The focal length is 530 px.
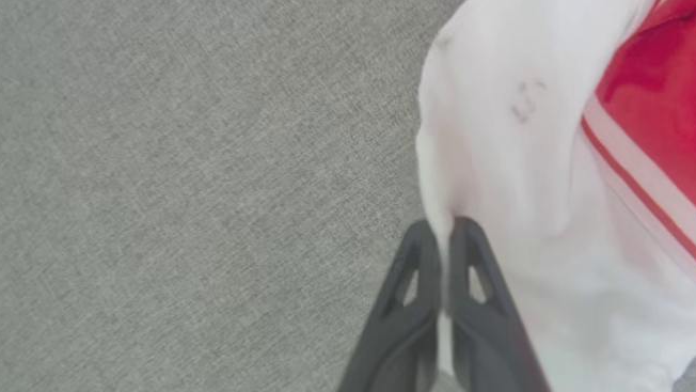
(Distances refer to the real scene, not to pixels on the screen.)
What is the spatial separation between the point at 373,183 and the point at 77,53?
13.8 centimetres

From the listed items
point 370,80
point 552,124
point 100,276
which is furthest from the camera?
point 100,276

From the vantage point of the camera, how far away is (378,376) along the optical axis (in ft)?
0.228

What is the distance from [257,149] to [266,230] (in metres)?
0.030

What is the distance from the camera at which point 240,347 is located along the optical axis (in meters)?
0.206

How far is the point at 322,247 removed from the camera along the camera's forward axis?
0.195 metres

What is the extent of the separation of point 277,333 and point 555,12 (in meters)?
0.146

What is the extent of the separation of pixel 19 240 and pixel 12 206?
0.015 metres

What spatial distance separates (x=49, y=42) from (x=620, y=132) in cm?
23.2

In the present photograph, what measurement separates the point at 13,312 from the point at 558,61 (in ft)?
0.778

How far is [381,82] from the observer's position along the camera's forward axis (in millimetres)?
188

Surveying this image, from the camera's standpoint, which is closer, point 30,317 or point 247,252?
point 247,252

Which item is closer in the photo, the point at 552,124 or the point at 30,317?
the point at 552,124

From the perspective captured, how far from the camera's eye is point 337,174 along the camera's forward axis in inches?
7.61

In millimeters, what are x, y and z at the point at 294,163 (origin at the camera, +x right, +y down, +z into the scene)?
(-19, -12, 199)

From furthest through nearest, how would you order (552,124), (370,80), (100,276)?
1. (100,276)
2. (370,80)
3. (552,124)

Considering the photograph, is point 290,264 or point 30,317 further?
point 30,317

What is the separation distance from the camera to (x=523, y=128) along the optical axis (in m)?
0.140

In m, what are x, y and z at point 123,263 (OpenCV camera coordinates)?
(-0.085, 0.026, 0.225)

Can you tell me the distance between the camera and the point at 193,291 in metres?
0.213

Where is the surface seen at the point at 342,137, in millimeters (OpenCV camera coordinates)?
(-2, -21, 193)

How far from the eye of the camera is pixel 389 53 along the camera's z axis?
0.616 ft

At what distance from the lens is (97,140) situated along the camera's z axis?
0.232 m
